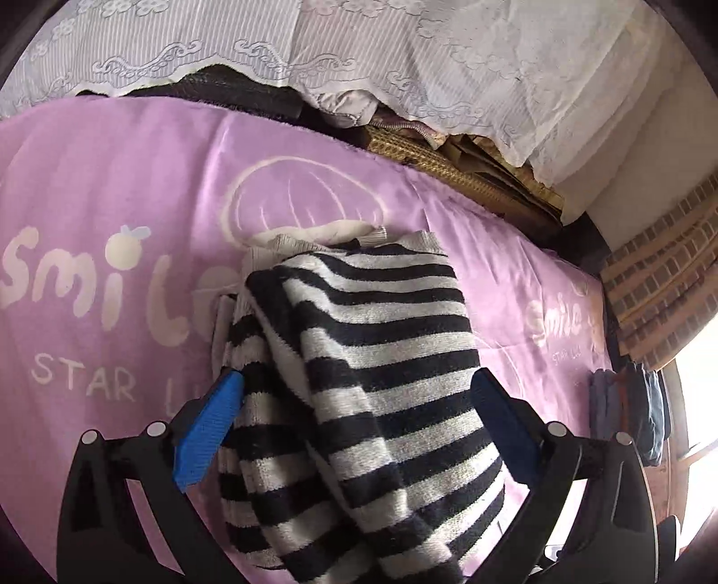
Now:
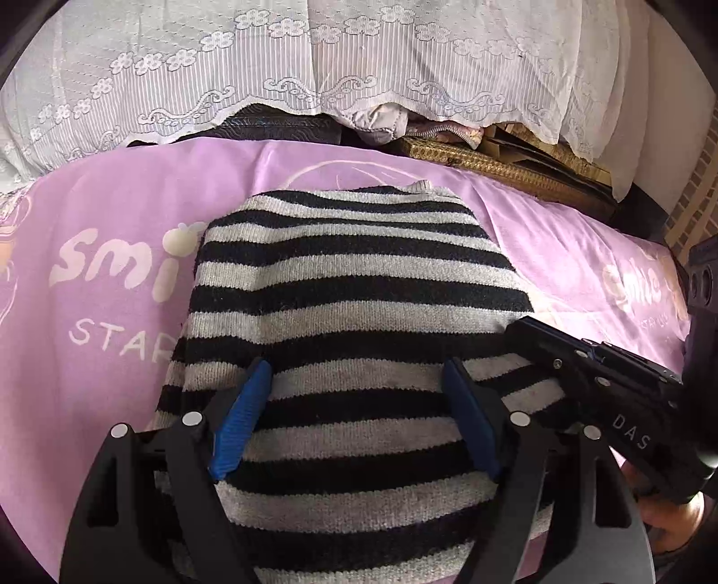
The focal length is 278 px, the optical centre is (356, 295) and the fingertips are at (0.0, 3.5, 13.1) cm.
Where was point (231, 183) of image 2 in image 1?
[179, 170]
